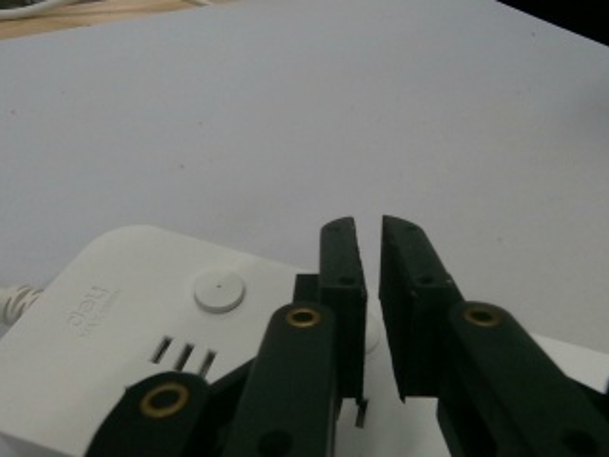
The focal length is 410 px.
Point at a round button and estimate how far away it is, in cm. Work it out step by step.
Location: (219, 288)
Opposite edges: (195, 292), (244, 292)
Size in the image = 244 - 195 = 49 px
Physical size: about 1.4 cm
Distance = focal length * physical size / size in the image = 410 * 1.4 / 49 = 11.7 cm
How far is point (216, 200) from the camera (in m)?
0.19
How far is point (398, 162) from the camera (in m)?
0.23
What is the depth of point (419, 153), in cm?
23.6
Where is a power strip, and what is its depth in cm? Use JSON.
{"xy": [160, 301], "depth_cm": 11.7}
